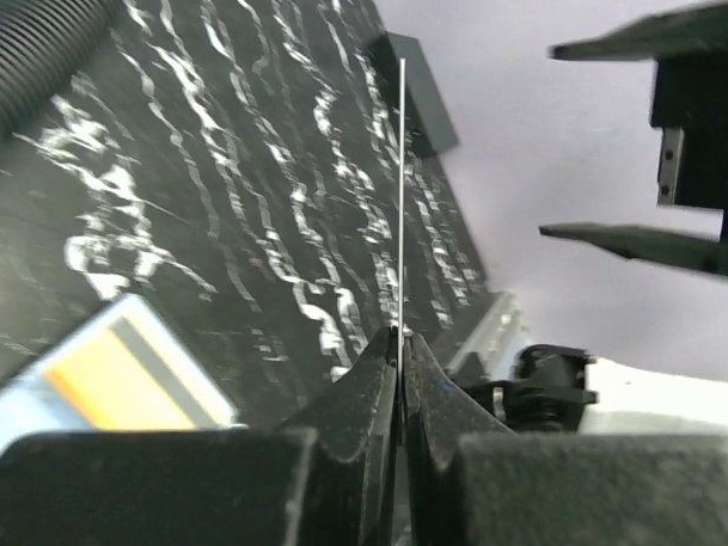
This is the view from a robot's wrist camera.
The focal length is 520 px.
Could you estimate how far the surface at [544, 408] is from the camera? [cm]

45.8 centimetres

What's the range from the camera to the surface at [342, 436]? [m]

0.075 metres

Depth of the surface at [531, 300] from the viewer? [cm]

77.7 centimetres

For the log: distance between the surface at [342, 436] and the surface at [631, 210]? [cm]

69.9 centimetres

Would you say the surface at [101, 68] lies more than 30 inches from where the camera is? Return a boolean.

false

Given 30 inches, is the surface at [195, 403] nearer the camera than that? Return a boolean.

true

